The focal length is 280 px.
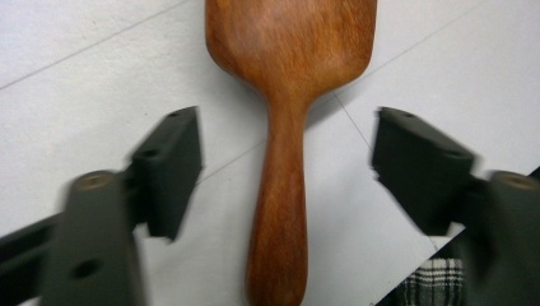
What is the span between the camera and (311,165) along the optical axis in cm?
15.6

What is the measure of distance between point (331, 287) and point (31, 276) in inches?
5.13

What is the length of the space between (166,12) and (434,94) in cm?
16.9

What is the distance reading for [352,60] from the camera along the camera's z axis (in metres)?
0.126

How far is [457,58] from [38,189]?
0.831ft

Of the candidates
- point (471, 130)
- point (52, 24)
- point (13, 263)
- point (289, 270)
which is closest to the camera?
point (13, 263)

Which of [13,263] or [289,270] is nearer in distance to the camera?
[13,263]

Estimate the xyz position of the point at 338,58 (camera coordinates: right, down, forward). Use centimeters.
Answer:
(3.2, -4.5, 12.9)

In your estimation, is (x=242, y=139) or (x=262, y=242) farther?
(x=242, y=139)

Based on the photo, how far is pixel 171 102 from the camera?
150 mm

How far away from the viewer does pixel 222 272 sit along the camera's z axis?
14.2 centimetres

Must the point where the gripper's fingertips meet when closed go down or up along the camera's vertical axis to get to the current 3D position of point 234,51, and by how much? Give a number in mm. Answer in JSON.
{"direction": "up", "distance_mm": 42}

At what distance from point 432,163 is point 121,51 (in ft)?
0.517

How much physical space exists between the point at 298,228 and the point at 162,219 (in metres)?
0.061

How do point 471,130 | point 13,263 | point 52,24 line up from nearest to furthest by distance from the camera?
point 13,263 < point 52,24 < point 471,130

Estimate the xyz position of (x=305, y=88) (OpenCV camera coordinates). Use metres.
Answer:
(0.016, -0.030, 0.129)

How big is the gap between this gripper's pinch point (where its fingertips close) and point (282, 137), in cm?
1.3

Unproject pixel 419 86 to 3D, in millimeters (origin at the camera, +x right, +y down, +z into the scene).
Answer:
(94, -42, 172)

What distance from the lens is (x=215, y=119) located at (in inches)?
6.00

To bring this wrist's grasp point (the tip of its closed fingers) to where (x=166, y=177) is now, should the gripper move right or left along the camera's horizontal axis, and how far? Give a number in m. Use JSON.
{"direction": "left", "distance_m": 0.033}

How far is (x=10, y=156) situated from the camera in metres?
0.135

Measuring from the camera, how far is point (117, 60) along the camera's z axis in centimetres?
14.9

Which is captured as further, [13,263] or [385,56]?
[385,56]

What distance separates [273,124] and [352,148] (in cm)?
6.1

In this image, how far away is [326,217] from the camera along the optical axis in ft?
0.503

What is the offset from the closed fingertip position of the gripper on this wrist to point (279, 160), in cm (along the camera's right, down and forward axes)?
(-0.1, 0.8, 1.1)

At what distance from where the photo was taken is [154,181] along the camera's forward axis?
0.074m
